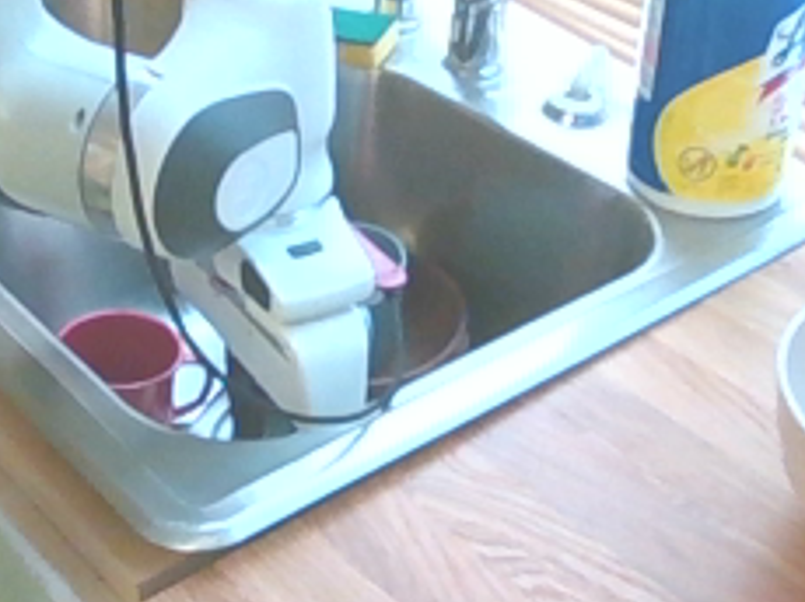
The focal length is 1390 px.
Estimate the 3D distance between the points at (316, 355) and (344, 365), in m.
0.02
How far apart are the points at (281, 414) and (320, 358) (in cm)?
12.4
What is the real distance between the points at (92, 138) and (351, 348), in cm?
19.6
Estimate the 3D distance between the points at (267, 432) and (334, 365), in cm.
13.1
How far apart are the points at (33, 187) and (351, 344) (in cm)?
19.8
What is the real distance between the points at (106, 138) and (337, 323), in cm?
17.8
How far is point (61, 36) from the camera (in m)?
0.72
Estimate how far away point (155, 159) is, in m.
0.66
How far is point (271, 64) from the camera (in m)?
0.71
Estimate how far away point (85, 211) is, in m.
0.70
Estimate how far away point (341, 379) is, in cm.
78.6
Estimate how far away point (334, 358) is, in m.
0.78
